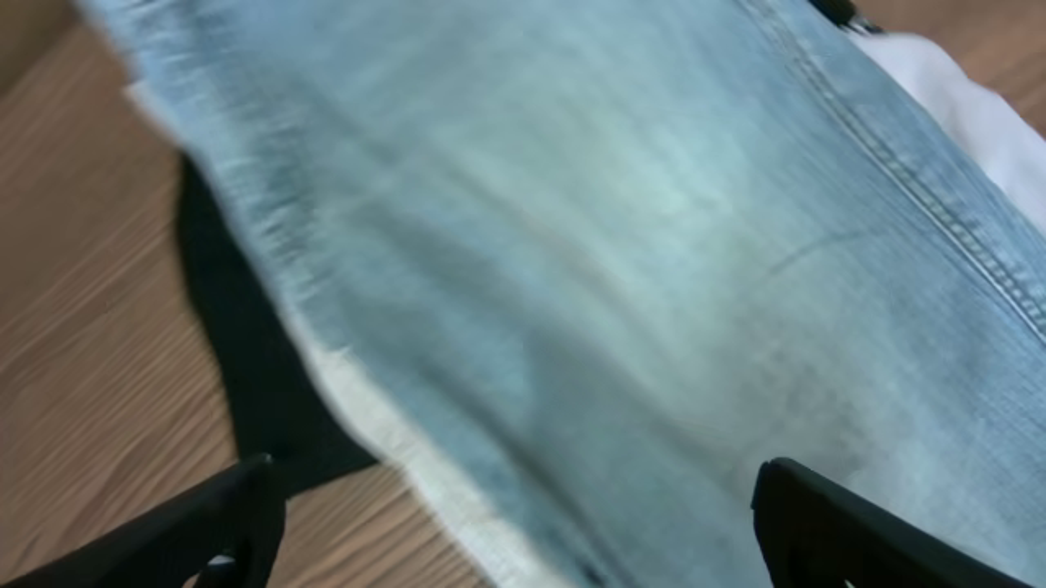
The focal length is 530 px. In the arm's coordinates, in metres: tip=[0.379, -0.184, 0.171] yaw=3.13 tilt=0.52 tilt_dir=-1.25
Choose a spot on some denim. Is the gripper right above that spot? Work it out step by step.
Denim: pixel (651, 253)
Going straight down, the gripper lands at: (575, 392)
Error right in the image: about 0.031 m
Error up in the image: about 0.058 m
Image right, in the arm's axes = (cos(yaw), sin(yaw)) = (cos(3.13), sin(3.13)) = (-1.000, 0.012)
Image up, in the arm's axes = (-sin(yaw), cos(yaw)) = (-0.012, -1.000)
Move = error right * image right + error up * image up = 0.031 * (-1.000, 0.012) + 0.058 * (-0.012, -1.000) = (-0.032, -0.058) m
Goal = tip + move = (0.379, -0.184) + (-0.032, -0.058) = (0.347, -0.242) m
Length of the move = sqrt((-0.032)^2 + (-0.058)^2) = 0.066 m
Lined up (within 0.02 m)? 0.066 >= 0.02, so no
